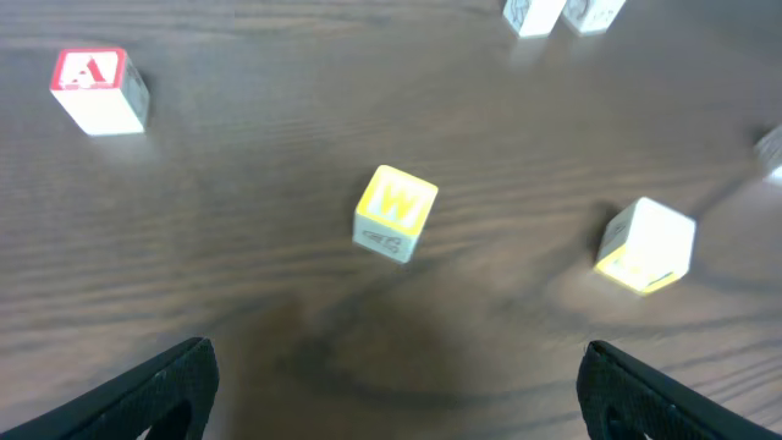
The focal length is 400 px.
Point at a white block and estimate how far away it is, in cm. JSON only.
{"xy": [644, 254], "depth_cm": 18.5}
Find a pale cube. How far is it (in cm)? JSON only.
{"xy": [588, 17], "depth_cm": 29.7}
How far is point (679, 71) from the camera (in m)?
0.30
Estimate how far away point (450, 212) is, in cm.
21.7
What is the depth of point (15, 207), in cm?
18.7
